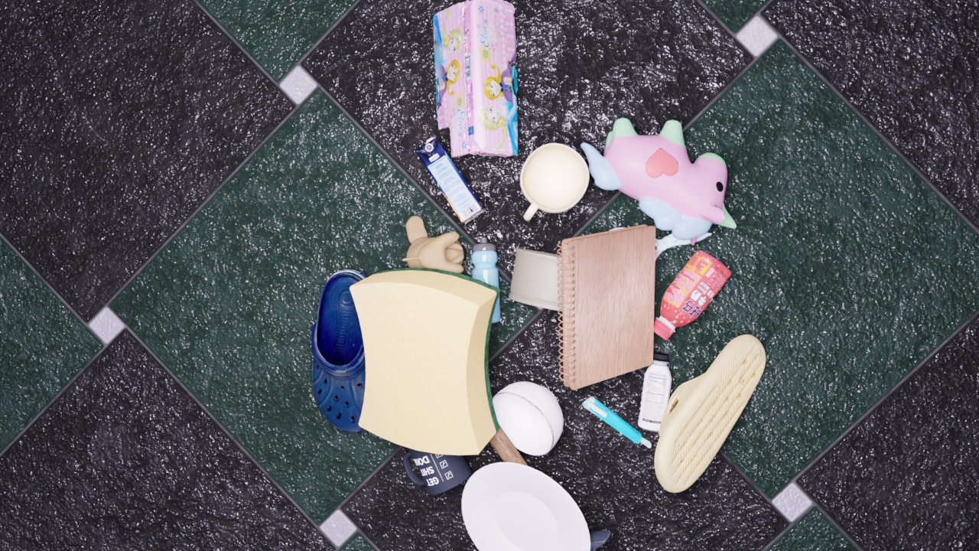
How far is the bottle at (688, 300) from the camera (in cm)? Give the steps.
Edge pixels: (716, 258), (657, 335)
Actual size across the line of sight: about 14.3 cm
Size in pixels = sqrt((716 - 657)^2 + (335 - 258)^2) = 97 px
Focal length: about 700 px
Distance from the camera = focal length * actual size / size in pixels = 700 * 14.3 / 97 = 103.2 cm
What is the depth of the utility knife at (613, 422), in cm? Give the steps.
Edge pixels: (585, 399), (652, 447)
Actual size across the line of sight: about 12.6 cm
Size in pixels = sqrt((652 - 585)^2 + (447 - 399)^2) = 82 px
Distance from the camera = focal length * actual size / size in pixels = 700 * 12.6 / 82 = 107.6 cm
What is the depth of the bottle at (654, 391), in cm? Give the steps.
Edge pixels: (661, 352), (650, 431)
Actual size across the line of sight: about 12.0 cm
Size in pixels = sqrt((661 - 650)^2 + (431 - 352)^2) = 80 px
Distance from the camera = focal length * actual size / size in pixels = 700 * 12.0 / 80 = 105.0 cm
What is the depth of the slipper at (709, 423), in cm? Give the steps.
Edge pixels: (754, 336), (661, 486)
Actual size across the line of sight: about 26.0 cm
Size in pixels = sqrt((754 - 661)^2 + (486 - 336)^2) = 176 px
Distance from the camera = focal length * actual size / size in pixels = 700 * 26.0 / 176 = 103.4 cm
